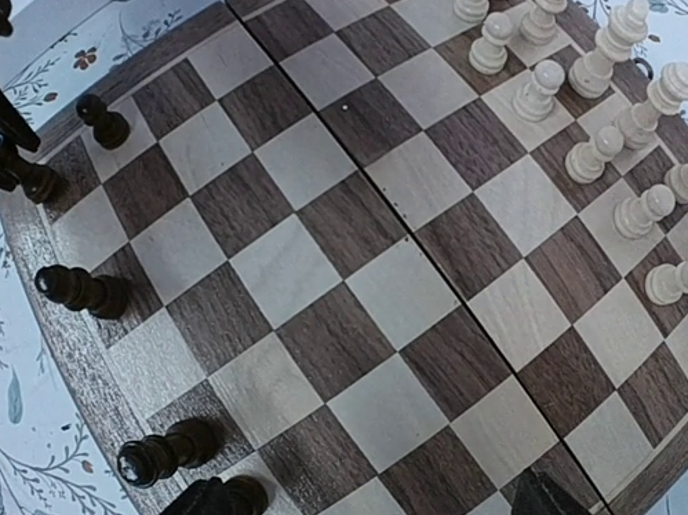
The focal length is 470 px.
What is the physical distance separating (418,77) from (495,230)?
70 millimetres

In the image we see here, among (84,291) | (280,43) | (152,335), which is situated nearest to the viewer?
(84,291)

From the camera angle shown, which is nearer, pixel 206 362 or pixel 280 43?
pixel 206 362

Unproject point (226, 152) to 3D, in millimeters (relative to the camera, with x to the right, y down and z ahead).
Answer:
(-46, -41, 176)

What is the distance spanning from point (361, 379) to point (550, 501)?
0.283ft

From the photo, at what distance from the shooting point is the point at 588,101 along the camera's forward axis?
0.576ft

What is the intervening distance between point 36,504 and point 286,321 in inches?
6.26

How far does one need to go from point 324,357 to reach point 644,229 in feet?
0.419

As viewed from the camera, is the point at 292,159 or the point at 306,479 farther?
the point at 292,159

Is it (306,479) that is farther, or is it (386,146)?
(386,146)

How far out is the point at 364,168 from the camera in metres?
0.171

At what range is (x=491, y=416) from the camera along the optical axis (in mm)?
148

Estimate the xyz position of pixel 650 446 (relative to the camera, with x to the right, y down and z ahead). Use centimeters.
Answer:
(11.5, 7.1, 14.1)

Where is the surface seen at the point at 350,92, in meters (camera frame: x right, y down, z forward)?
(0.002, -0.065, 0.179)

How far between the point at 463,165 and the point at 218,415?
0.416 feet

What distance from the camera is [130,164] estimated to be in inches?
6.99

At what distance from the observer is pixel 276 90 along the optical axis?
0.595 feet

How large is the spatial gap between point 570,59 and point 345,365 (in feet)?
0.533

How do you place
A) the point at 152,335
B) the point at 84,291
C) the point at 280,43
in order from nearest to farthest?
the point at 84,291 < the point at 152,335 < the point at 280,43

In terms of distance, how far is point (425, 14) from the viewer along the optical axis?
7.41 inches

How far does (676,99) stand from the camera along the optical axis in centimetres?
13.3

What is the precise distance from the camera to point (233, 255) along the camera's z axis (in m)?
0.166

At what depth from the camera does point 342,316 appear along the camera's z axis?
0.523ft
